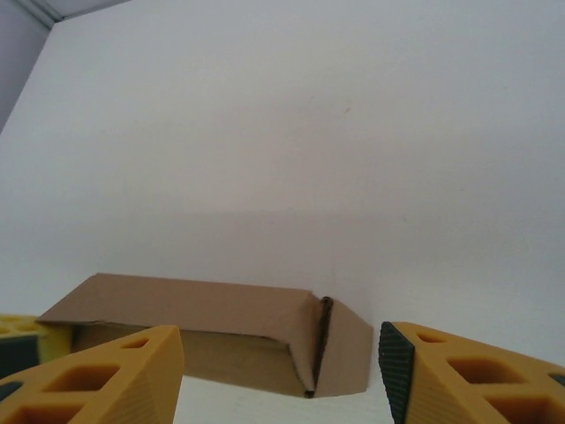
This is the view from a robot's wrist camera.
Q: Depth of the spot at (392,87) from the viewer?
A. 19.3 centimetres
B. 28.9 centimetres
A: B. 28.9 centimetres
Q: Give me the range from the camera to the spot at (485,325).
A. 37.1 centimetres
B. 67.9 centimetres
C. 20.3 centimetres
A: C. 20.3 centimetres
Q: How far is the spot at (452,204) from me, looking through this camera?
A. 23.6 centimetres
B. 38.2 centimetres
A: A. 23.6 centimetres
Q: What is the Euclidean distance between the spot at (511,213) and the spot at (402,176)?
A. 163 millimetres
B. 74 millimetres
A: B. 74 millimetres
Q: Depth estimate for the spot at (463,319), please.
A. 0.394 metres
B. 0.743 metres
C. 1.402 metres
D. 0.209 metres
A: D. 0.209 metres
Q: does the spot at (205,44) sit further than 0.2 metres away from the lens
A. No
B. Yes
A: B. Yes
